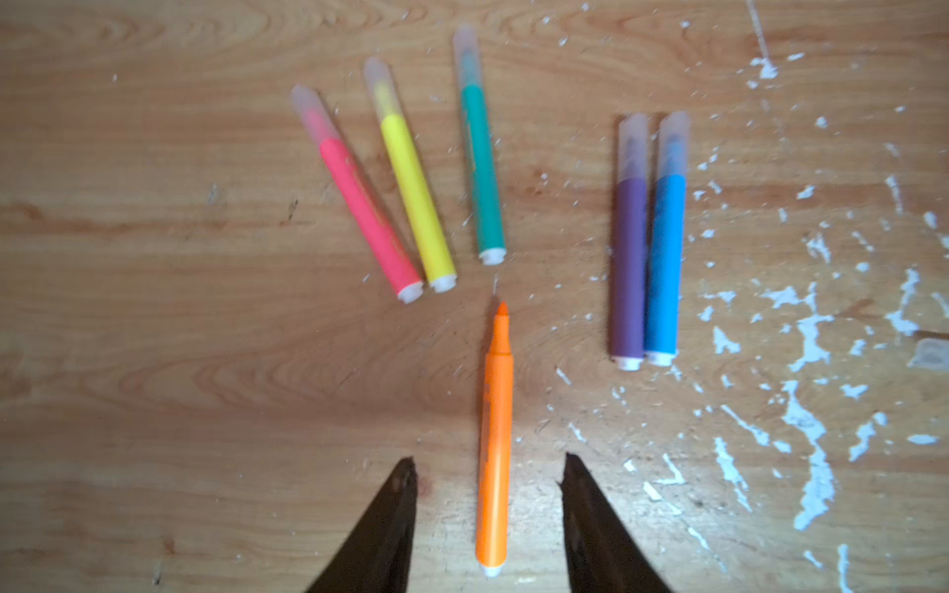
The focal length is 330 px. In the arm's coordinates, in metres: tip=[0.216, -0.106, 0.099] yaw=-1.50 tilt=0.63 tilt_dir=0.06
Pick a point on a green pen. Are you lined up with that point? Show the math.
Green pen: pixel (482, 174)
Going straight down, the gripper lands at: (478, 415)
Offset right in the image: about 0.003 m
Offset up in the image: about 0.122 m
Image right, in the arm's axes = (cos(yaw), sin(yaw)) = (cos(-1.50), sin(-1.50)) = (0.071, -0.997)
Image up, in the arm's axes = (-sin(yaw), cos(yaw)) = (0.997, 0.071)
Move = offset right * image right + offset up * image up = 0.003 * (0.071, -0.997) + 0.122 * (0.997, 0.071) = (0.122, 0.006) m
Goal = tip + move = (0.216, -0.106) + (0.122, 0.006) = (0.338, -0.100) m
Length of the move = sqrt(0.122^2 + 0.006^2) = 0.122 m
Lined up (within 0.02 m)? 0.122 >= 0.02, so no
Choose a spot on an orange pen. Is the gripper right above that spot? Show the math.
Orange pen: pixel (496, 436)
Going straight down, the gripper lands at: (478, 415)
Offset right in the image: about 0.008 m
Offset up in the image: about -0.009 m
Image right, in the arm's axes = (cos(yaw), sin(yaw)) = (cos(-1.50), sin(-1.50)) = (0.071, -0.997)
Image up, in the arm's axes = (-sin(yaw), cos(yaw)) = (0.997, 0.071)
Move = offset right * image right + offset up * image up = 0.008 * (0.071, -0.997) + (-0.009) * (0.997, 0.071) = (-0.008, -0.009) m
Goal = tip + move = (0.216, -0.106) + (-0.008, -0.009) = (0.208, -0.115) m
Length of the move = sqrt((-0.008)^2 + (-0.009)^2) = 0.012 m
Lined up (within 0.02 m)? 0.012 < 0.02, so yes
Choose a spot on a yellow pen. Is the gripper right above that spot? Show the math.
Yellow pen: pixel (415, 195)
Going straight down, the gripper lands at: (478, 415)
Offset right in the image: about -0.034 m
Offset up in the image: about 0.111 m
Image right, in the arm's axes = (cos(yaw), sin(yaw)) = (cos(-1.50), sin(-1.50)) = (0.071, -0.997)
Image up, in the arm's axes = (-sin(yaw), cos(yaw)) = (0.997, 0.071)
Move = offset right * image right + offset up * image up = -0.034 * (0.071, -0.997) + 0.111 * (0.997, 0.071) = (0.108, 0.042) m
Goal = tip + move = (0.216, -0.106) + (0.108, 0.042) = (0.324, -0.064) m
Length of the move = sqrt(0.108^2 + 0.042^2) = 0.116 m
Lined up (within 0.02 m)? 0.116 >= 0.02, so no
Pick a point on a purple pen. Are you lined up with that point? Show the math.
Purple pen: pixel (629, 257)
Going straight down, the gripper lands at: (478, 415)
Offset right in the image: about 0.083 m
Offset up in the image: about 0.077 m
Image right, in the arm's axes = (cos(yaw), sin(yaw)) = (cos(-1.50), sin(-1.50)) = (0.071, -0.997)
Image up, in the arm's axes = (-sin(yaw), cos(yaw)) = (0.997, 0.071)
Move = offset right * image right + offset up * image up = 0.083 * (0.071, -0.997) + 0.077 * (0.997, 0.071) = (0.083, -0.077) m
Goal = tip + move = (0.216, -0.106) + (0.083, -0.077) = (0.299, -0.183) m
Length of the move = sqrt(0.083^2 + (-0.077)^2) = 0.113 m
Lined up (within 0.02 m)? 0.113 >= 0.02, so no
